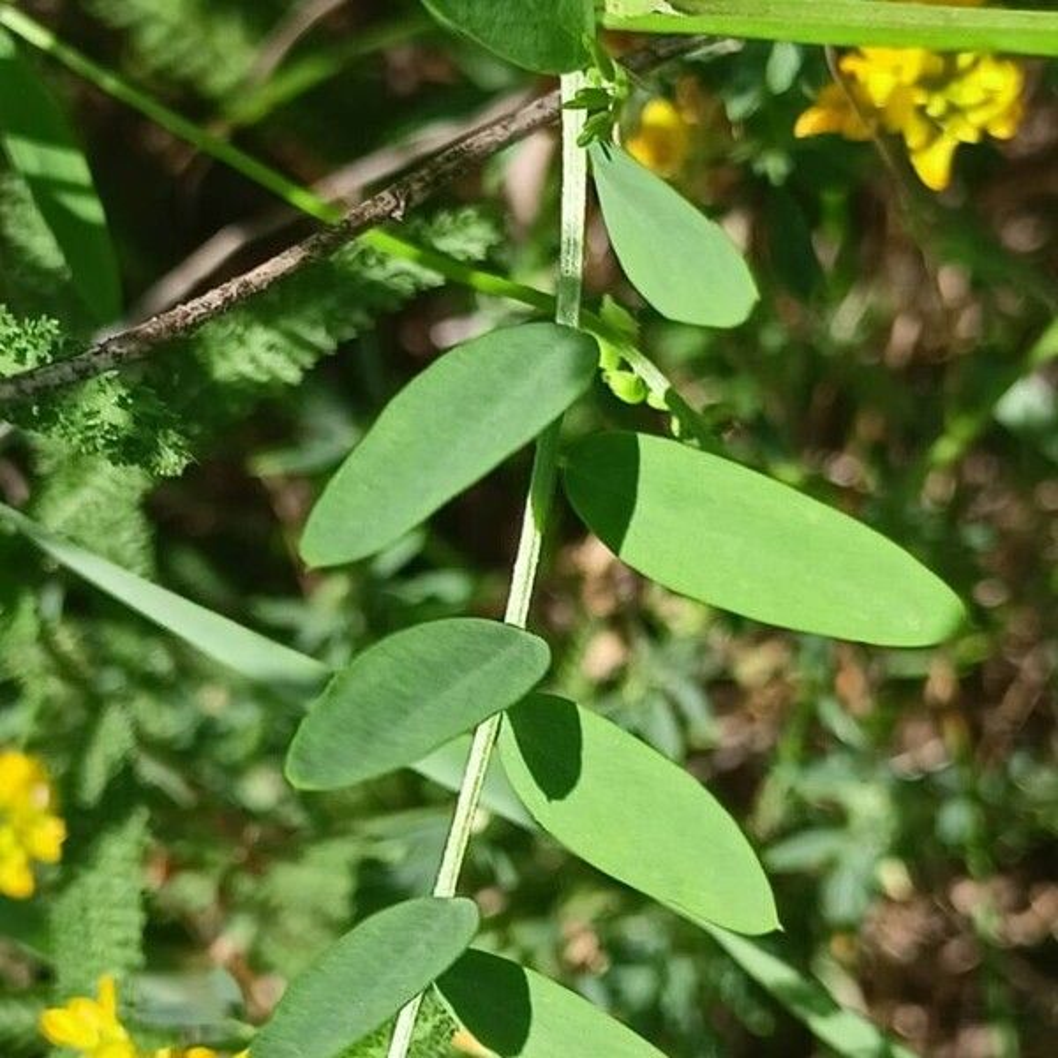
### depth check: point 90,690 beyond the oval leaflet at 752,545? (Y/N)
Y

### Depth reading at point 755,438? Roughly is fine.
About 11 inches

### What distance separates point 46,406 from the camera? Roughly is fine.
About 8 inches

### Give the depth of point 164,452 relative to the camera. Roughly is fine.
About 8 inches

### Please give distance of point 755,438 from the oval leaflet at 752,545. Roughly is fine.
About 3 inches

